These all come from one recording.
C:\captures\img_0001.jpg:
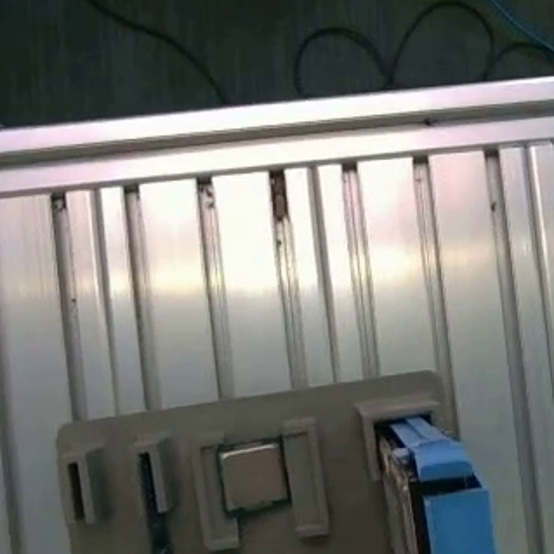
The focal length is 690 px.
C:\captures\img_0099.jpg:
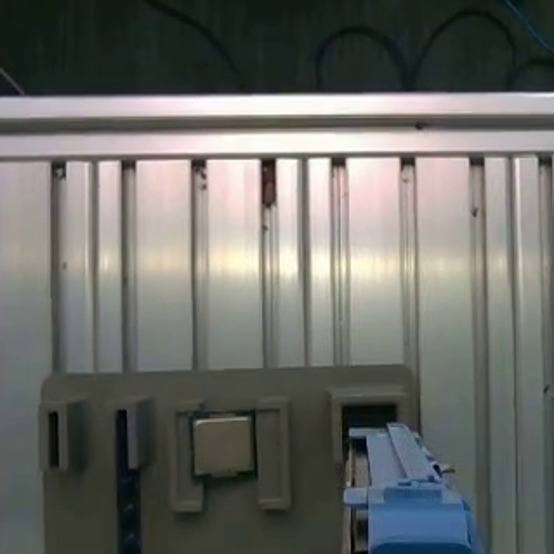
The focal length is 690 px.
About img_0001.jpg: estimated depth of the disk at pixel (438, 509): 21.6 cm
